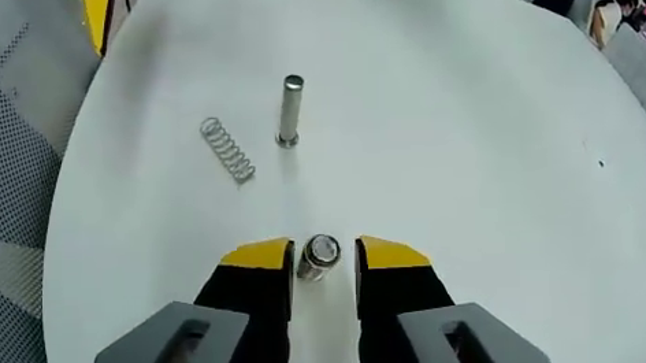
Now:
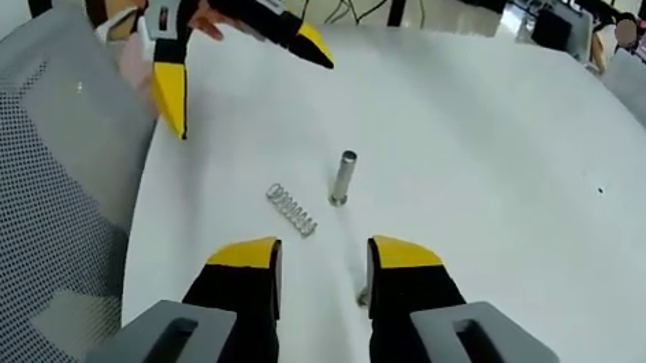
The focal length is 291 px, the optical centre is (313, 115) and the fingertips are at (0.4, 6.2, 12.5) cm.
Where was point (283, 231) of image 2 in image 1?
[217, 175]
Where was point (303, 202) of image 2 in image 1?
[241, 141]
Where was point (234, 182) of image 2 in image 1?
[172, 115]
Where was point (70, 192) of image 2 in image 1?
[18, 131]
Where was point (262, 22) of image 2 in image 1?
out of view
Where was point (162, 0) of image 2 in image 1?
out of view
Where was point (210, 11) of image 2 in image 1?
out of view
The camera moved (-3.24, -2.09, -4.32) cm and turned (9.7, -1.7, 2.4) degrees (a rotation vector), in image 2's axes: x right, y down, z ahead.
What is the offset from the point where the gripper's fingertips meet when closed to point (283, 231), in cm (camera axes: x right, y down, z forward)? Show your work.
Same point in image 1: (217, 175)
Lens distortion: small
With the camera's turn undone = (217, 175) rotated by (-9.7, 1.7, -2.4) degrees = (226, 232)
Parallax in x = 226 − 283 = -57 px
Pixels from centre = 226 − 313 = -87 px
Depth = (focal length × move right − pixels from centre × move ahead) / parallax = (291 × (-3.24) − (-87) × (-4.32)) / (-57) = (-942.84 − 375.84) / (-57) = -1318.68 / (-57) = 23.1 cm
Right of the camera ≈ -2.5 cm
Down from the camera ≈ 9.8 cm
From the fingertips = (right, down, depth) − fingertips = (-2.5, 9.8, 23.1) − (0.4, 6.2, 12.5) = (-2.9, 3.6, 10.6) cm
Between the fingers? no
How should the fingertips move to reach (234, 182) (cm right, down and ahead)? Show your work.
Same point in image 1: (172, 115)
Lens distortion: too large to triangulate
Depth ≈ 25.6 cm
Right of the camera ≈ -7.3 cm
Down from the camera ≈ 6.2 cm
From the fingertips = (right, down, depth) − fingertips = (-7.3, 6.2, 25.6) − (0.4, 6.2, 12.5) = (-7.7, 0.0, 13.1) cm
Between the fingers? no
